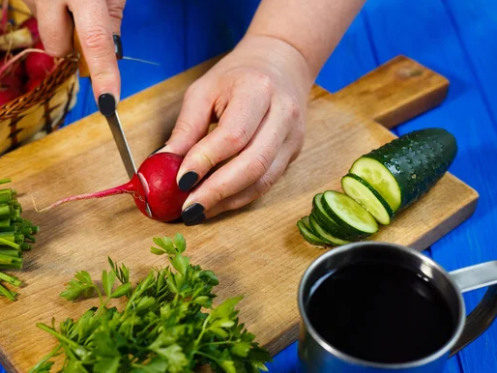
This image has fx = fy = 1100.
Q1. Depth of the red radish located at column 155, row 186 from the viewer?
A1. 31.0 inches.

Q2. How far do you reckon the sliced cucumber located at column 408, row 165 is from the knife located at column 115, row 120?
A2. 8.4 inches.

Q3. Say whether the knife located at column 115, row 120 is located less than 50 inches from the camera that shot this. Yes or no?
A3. Yes.

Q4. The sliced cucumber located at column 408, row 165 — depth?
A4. 31.2 inches.

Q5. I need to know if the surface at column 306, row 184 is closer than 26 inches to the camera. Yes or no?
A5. No.

